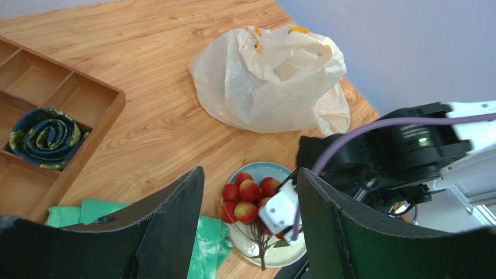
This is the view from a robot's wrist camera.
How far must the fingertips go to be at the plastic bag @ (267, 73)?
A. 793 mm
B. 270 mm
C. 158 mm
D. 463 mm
B

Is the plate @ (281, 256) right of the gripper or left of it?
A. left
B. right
B

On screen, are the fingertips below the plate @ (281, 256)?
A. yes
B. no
B

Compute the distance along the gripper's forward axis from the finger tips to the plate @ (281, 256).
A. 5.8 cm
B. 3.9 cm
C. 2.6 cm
A

